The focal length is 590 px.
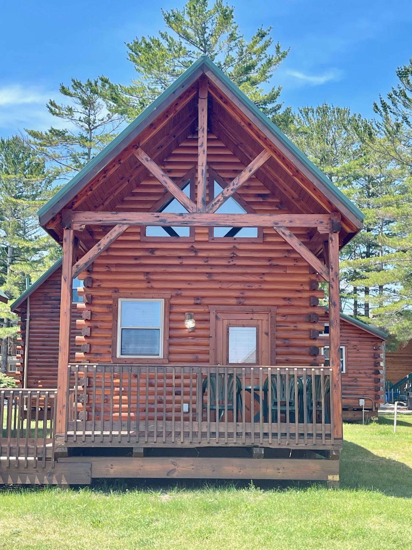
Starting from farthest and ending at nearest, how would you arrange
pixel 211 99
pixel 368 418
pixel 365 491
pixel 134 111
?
pixel 134 111
pixel 368 418
pixel 211 99
pixel 365 491

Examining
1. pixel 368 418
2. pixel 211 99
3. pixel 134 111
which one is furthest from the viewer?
pixel 134 111

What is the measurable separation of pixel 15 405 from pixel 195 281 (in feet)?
14.8

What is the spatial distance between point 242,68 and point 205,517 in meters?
26.2

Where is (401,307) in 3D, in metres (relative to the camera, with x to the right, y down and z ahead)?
(8.29, 1.36, 24.94)

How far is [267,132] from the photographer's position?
1008cm

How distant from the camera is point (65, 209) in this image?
10352 millimetres

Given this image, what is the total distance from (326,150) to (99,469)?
2898 centimetres

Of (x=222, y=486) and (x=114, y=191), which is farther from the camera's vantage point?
(x=114, y=191)

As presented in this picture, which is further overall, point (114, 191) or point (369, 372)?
point (369, 372)

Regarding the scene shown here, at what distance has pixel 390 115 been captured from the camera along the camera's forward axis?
24.3m

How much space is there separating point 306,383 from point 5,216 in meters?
32.9

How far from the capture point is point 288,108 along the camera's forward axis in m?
31.1

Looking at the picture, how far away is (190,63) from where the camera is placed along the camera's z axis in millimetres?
30453

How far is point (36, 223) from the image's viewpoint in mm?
39062

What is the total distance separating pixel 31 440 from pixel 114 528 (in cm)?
501

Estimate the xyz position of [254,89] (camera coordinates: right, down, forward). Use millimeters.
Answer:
(2567, -9740, 31000)

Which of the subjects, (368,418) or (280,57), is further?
(280,57)

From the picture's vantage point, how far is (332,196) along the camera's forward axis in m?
10.0

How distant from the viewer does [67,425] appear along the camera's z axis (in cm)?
985

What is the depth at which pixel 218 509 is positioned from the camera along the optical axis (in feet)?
28.0

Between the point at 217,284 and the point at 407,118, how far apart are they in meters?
15.9

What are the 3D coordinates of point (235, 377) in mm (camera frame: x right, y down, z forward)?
(505, 1744, 10062)
